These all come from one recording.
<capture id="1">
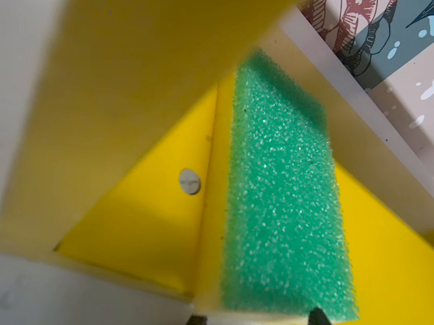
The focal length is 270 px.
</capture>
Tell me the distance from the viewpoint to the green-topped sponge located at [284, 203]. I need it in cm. 10.5 cm
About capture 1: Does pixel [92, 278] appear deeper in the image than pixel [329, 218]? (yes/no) no
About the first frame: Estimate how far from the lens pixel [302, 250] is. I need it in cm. 10.0 cm
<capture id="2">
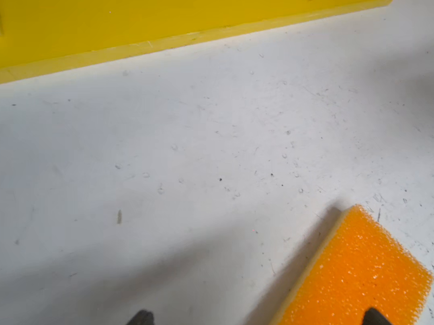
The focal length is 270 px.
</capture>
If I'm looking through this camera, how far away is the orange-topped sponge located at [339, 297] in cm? 15.3 cm
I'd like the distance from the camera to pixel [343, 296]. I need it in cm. 15.4 cm
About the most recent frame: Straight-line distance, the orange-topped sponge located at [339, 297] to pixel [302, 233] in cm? 4.5 cm
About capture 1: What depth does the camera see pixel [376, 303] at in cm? 15.8 cm
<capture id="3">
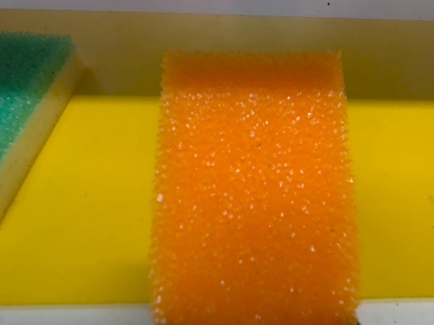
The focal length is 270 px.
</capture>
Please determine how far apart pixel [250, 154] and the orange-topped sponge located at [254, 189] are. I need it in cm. 1.2 cm
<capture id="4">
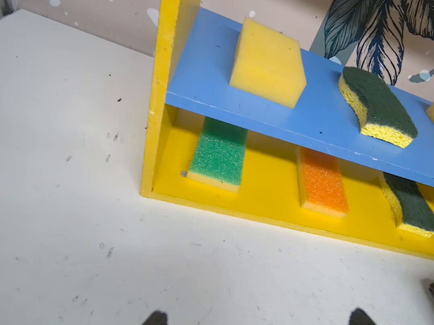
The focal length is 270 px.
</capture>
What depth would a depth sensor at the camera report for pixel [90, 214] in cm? 30.7 cm
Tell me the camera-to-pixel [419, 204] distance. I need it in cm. 40.6 cm
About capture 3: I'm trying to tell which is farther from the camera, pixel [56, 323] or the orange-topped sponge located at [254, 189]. pixel [56, 323]
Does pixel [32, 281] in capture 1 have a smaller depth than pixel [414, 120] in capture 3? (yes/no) yes
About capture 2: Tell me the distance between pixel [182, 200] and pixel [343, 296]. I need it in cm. 11.7 cm
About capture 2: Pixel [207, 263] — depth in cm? 17.2 cm
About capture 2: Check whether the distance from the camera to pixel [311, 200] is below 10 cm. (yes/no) no
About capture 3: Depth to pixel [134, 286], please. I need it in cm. 12.4 cm
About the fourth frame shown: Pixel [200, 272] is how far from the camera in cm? 29.1 cm
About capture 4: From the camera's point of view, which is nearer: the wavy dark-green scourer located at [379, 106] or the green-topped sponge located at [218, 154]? the wavy dark-green scourer
